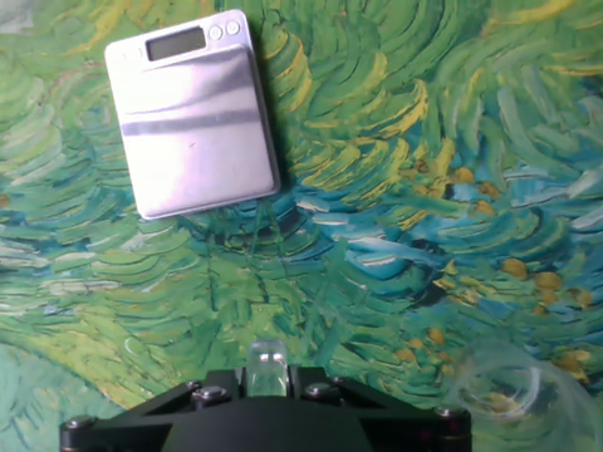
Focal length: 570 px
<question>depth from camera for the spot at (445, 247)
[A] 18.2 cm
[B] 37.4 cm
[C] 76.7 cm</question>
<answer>B</answer>
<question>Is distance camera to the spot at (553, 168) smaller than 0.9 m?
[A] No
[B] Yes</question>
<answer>B</answer>
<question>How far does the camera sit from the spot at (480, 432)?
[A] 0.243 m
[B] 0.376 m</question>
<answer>B</answer>
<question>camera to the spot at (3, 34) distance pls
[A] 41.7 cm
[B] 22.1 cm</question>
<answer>A</answer>
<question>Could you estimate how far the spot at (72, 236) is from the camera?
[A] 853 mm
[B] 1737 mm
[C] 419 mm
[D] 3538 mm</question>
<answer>C</answer>
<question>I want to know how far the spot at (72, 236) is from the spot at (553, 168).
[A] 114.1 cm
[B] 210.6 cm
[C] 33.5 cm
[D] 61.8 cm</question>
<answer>C</answer>
